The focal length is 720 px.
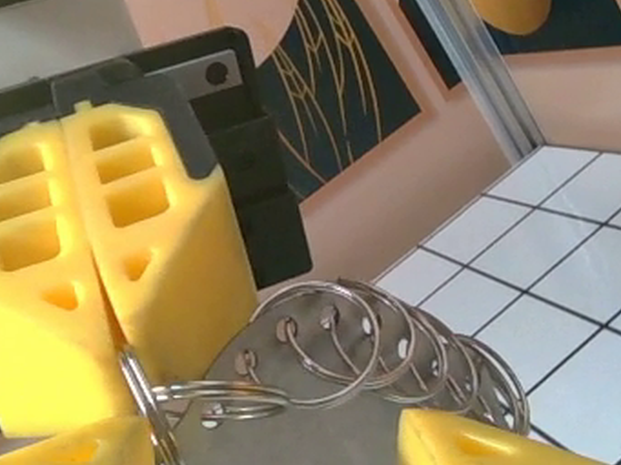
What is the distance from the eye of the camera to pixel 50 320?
103 mm

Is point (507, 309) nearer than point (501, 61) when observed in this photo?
Yes

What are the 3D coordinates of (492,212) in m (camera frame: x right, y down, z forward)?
(0.202, -0.023, 0.820)

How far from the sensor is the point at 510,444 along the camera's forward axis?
8.2 cm

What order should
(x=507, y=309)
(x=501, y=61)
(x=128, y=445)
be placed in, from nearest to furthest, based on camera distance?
(x=128, y=445) → (x=507, y=309) → (x=501, y=61)

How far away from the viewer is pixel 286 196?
0.186 m

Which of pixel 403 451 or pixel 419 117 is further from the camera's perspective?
pixel 419 117

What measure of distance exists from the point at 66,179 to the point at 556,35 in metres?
0.733

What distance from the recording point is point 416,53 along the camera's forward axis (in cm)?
87.9

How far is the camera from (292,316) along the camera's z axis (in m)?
0.125

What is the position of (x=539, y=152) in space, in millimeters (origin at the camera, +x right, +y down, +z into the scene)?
(273, -97, 874)

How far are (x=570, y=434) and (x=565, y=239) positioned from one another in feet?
0.783

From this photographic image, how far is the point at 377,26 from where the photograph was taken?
2.811 feet

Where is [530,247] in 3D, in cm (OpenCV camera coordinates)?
(21.4, 1.3, 72.1)

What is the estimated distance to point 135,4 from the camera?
759 millimetres

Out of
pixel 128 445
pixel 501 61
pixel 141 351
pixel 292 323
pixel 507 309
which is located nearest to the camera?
pixel 128 445

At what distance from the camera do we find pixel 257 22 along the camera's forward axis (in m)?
0.809

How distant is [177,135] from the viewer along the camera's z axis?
0.134m

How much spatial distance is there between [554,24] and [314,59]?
0.867ft

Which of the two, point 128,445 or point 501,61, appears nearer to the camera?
point 128,445

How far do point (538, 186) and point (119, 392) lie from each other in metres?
0.761

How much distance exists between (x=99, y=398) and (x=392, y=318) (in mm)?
53

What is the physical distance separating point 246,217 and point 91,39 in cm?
5.8
